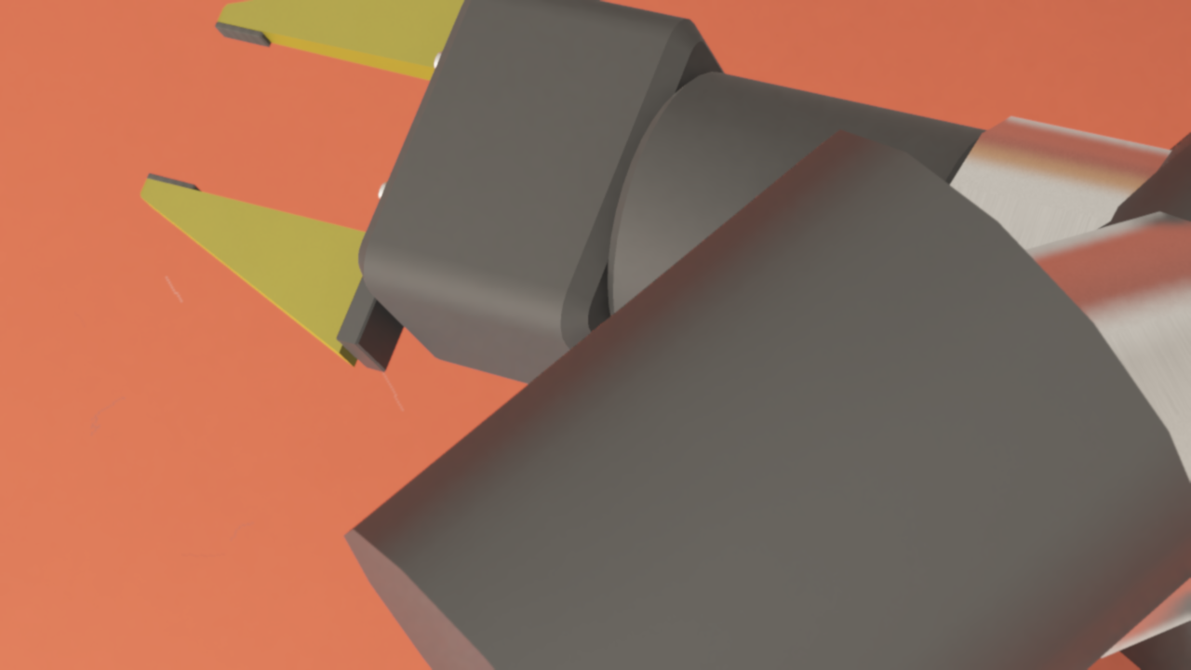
Would point (360,237) be more than 0.3 metres from the camera in this shot?
A: Yes
B: No
A
Tell me the distance from the viewpoint to point (751,283).
A: 0.230 metres
B: 0.484 metres
C: 1.021 metres
B
Guess how far point (795,393) is from the lens.
A: 0.943 metres
B: 0.469 metres
B
Distance of point (751,283) relative to point (795,393)?
A: 0.043 metres
B: 0.014 metres
C: 0.024 metres
C
Work out how far point (1091,435) is from the camera's viewpoint.
A: 0.739 metres
B: 1.151 metres
C: 0.474 metres
C
How far does the camera sit from point (301,489)?
A: 0.563 metres
B: 1.306 metres
C: 0.857 metres
D: 0.370 metres
C
Find the distance between point (787,485) and point (1091,435).
A: 0.035 metres
B: 0.052 metres
B
